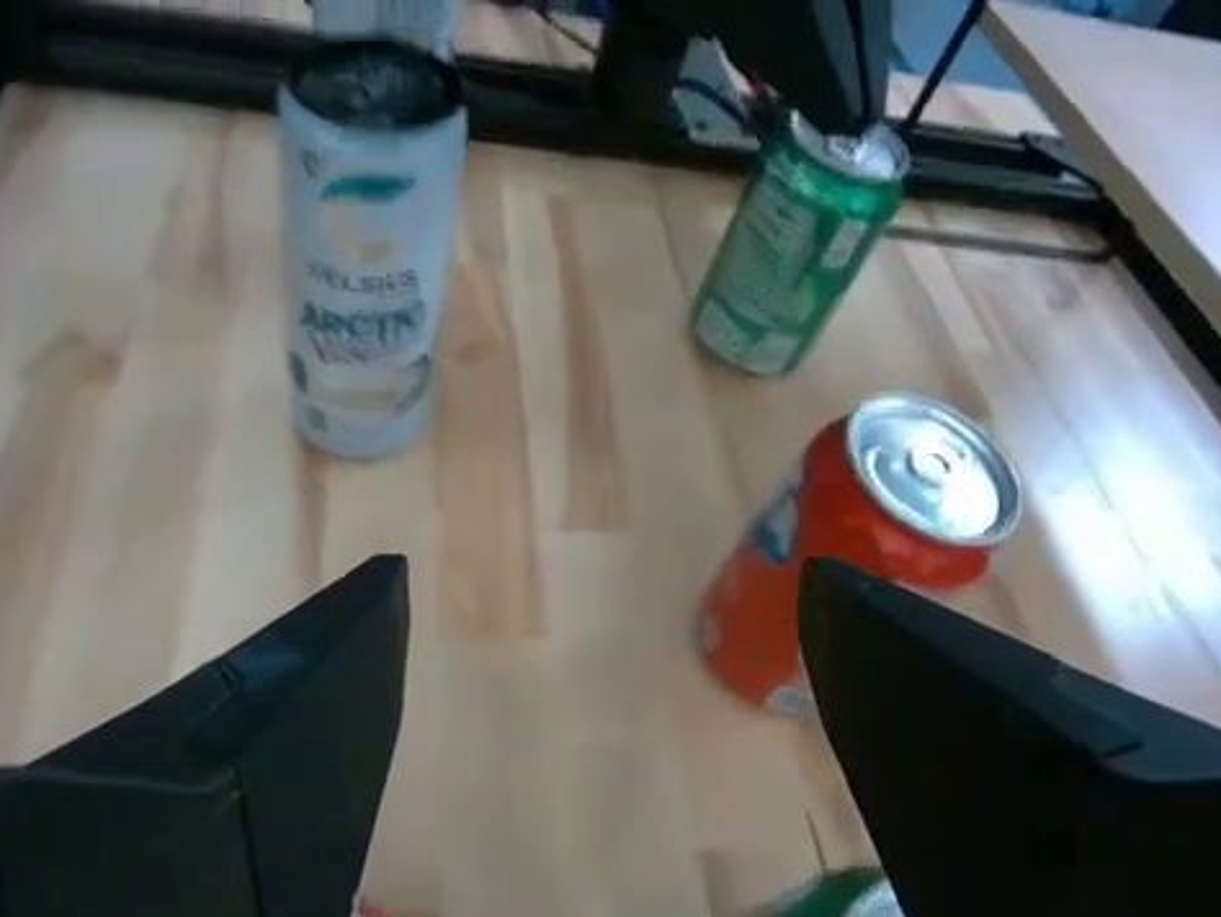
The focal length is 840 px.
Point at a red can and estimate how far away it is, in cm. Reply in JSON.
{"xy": [897, 501], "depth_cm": 23.7}
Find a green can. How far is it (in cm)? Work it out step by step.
Position in the image: (823, 189)
Edges: (737, 209), (857, 269)
Span in pixels = √((857 - 737)² + (269 - 209)²) = 134 px
True span ≈ 6.0 cm
Depth = focal length · true span / span in pixels = 840 · 6.0 / 134 = 37.6 cm
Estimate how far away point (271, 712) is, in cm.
6.6
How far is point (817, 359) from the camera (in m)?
0.456
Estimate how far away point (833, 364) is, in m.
0.455
